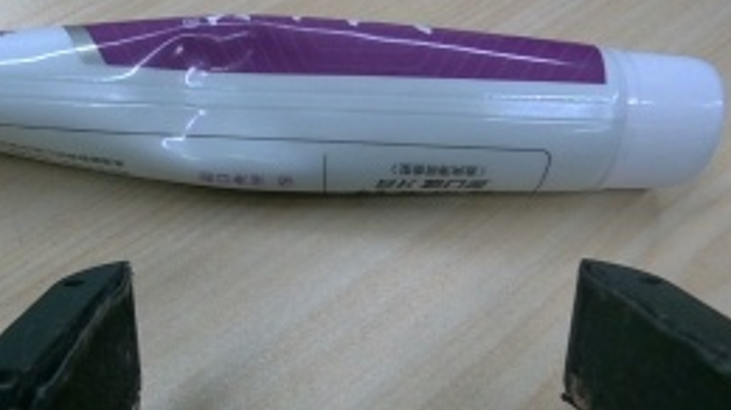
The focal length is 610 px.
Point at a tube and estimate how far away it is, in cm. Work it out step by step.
Location: (282, 105)
Endpoints: (212, 187), (220, 19)
Span in the image = √((220 − 212)² + (187 − 19)²) = 168 px
Real span ≈ 3.5 cm
Distance = focal length × real span ÷ span in the image = 610 × 3.5 ÷ 168 = 12.7 cm
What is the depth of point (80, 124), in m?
0.125
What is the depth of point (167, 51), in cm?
12.4
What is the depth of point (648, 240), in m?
0.133
